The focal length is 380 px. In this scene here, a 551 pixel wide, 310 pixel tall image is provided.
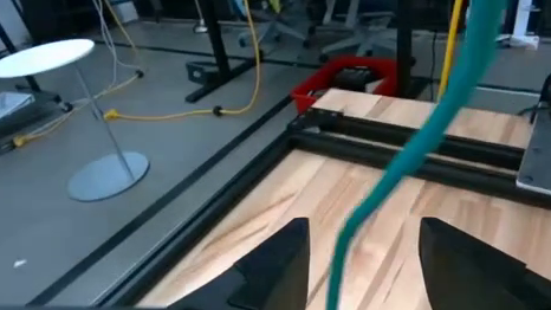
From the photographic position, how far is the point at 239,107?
2.547 meters

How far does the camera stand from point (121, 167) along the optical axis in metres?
2.156

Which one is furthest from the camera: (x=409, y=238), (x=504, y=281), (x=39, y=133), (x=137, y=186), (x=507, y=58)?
(x=39, y=133)

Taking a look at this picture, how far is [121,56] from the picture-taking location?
387.2 centimetres

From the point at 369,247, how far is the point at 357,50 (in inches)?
101.13

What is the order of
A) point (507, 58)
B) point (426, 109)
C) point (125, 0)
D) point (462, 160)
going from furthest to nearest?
point (125, 0) → point (507, 58) → point (426, 109) → point (462, 160)

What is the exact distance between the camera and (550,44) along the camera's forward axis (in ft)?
8.206

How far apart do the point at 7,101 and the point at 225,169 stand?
1871 millimetres

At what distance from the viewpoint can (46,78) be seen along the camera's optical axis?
3.592 metres

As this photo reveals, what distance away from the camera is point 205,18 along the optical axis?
9.226 feet

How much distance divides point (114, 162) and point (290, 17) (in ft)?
6.480

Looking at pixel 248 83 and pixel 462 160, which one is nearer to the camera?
pixel 462 160

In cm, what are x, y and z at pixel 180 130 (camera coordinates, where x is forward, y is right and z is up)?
(241.6, -57.0, 14.5)

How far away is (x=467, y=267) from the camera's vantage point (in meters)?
0.069

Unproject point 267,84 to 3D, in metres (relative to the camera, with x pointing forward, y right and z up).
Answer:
(2.765, -0.046, 0.498)

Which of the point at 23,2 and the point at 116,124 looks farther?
the point at 23,2

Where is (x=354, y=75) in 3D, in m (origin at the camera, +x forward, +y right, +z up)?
(2.217, 0.463, 0.465)

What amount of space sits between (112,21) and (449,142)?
462.3 cm

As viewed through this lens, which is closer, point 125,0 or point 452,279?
point 452,279

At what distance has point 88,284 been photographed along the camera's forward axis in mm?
1496

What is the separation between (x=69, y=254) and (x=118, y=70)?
7.478ft

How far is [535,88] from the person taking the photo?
2.071m

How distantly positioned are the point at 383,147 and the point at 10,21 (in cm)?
436.0
